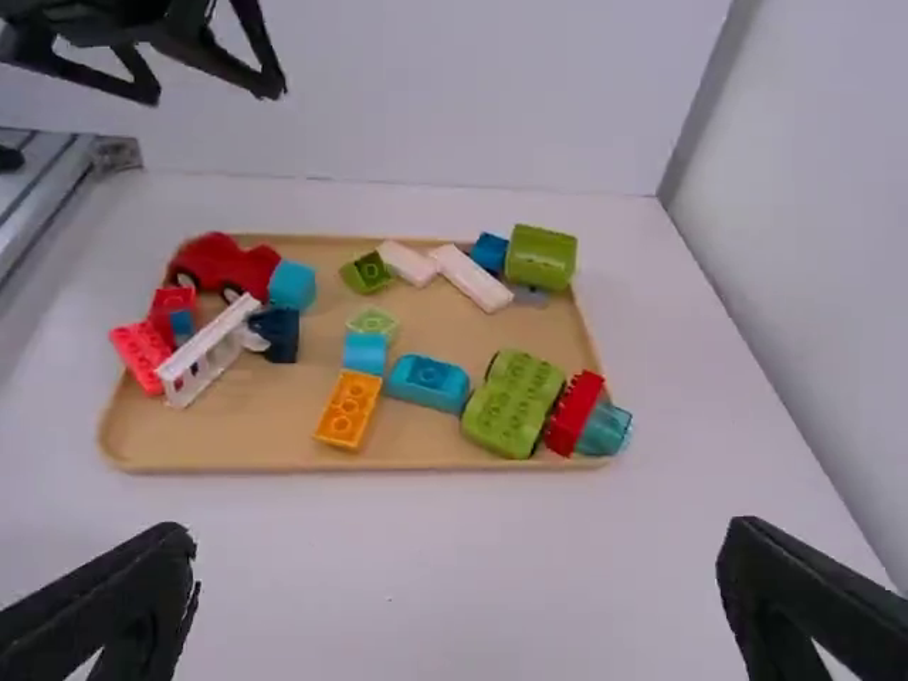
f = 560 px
How far away is the wooden tray located at (250, 424) from the hand's fingertips, in cm?
Answer:
34.9 centimeters.
